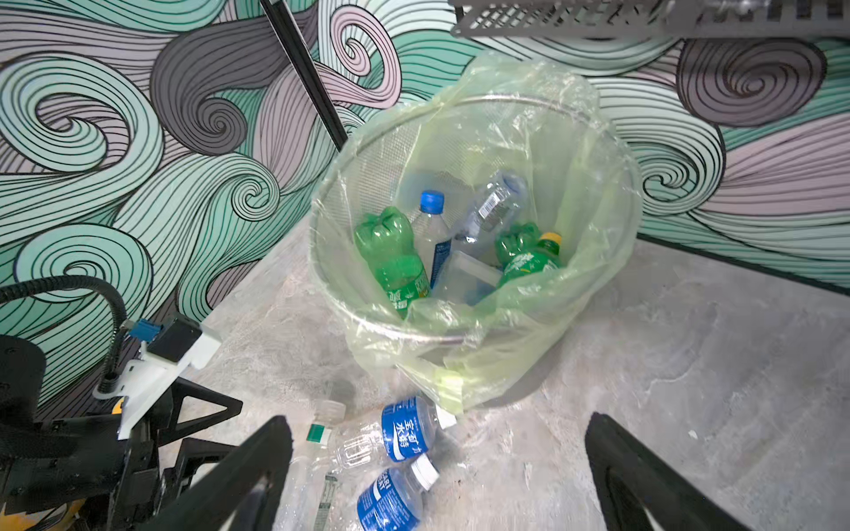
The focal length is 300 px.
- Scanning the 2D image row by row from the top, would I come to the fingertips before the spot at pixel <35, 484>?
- Yes
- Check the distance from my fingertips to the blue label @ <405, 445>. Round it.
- Approximately 31 cm
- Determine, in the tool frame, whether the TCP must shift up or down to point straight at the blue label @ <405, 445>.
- Down
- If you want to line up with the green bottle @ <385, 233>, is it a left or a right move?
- Left
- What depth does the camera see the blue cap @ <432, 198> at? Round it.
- Approximately 38 cm
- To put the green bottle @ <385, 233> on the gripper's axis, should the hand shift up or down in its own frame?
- Down
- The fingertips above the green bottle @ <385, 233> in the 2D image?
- No
